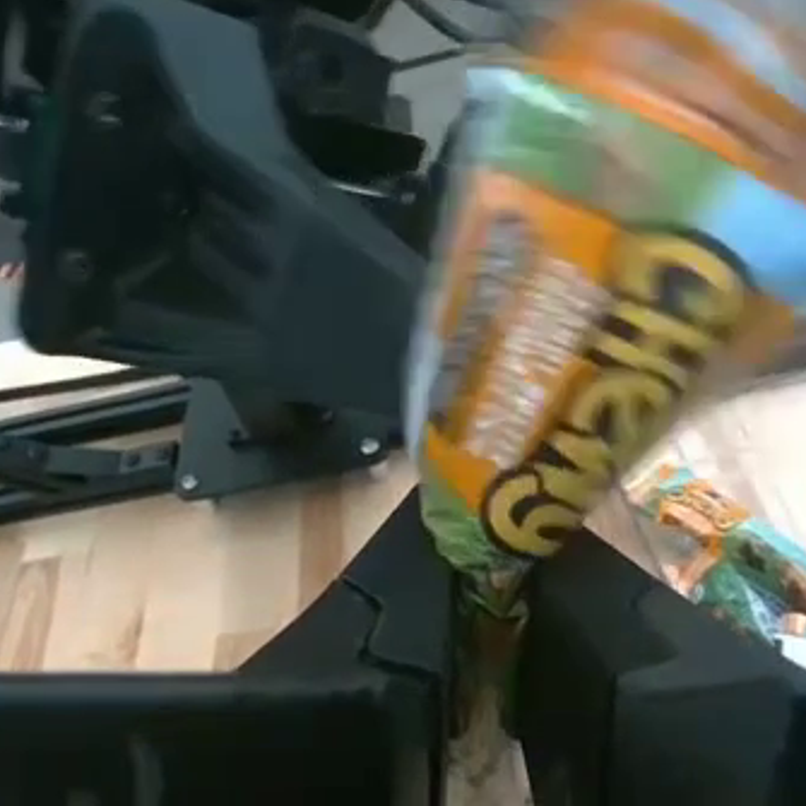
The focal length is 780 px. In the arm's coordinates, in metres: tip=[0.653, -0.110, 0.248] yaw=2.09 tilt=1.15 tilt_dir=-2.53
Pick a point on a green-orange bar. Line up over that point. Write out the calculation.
Green-orange bar: pixel (631, 362)
Spot straight below the gripper: (466, 506)
Error right in the image ≈ 0.020 m
Error up in the image ≈ -0.011 m (measured in the arm's xy plane; from this camera angle, the point appears above the landing spot)
Image right, in the arm's axes = (cos(yaw), sin(yaw)) = (cos(2.09), sin(2.09)) = (-0.496, 0.868)
Image up, in the arm's axes = (-sin(yaw), cos(yaw)) = (-0.868, -0.496)
Move = error right · image right + error up · image up = 0.020 · (-0.496, 0.868) + (-0.011) · (-0.868, -0.496) = (0.000, 0.023) m
New position = tip + move = (0.653, -0.110) + (0.000, 0.023) = (0.653, -0.087) m
Distance to move = √(0.000² + 0.023²) = 0.023 m
Lined up before moving (within 0.02 m)? 0.023 ≥ 0.02, so no
